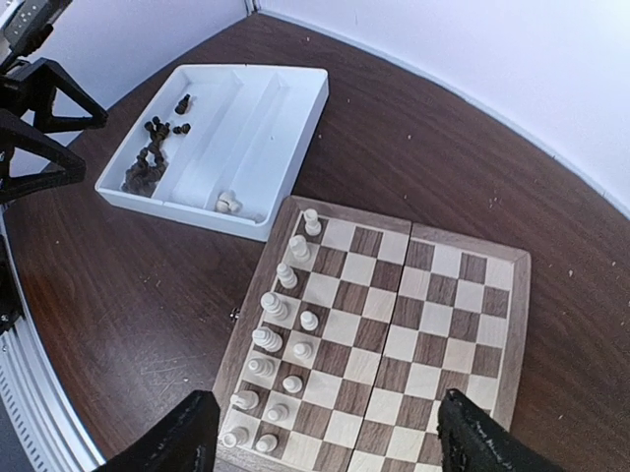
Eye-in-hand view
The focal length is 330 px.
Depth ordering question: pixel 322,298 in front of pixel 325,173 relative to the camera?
Yep.
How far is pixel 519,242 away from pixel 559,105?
224 millimeters.
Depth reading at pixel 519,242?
355 millimeters.
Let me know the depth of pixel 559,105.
373 millimeters.
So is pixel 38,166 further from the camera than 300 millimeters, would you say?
Yep.
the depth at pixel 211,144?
451 millimeters.
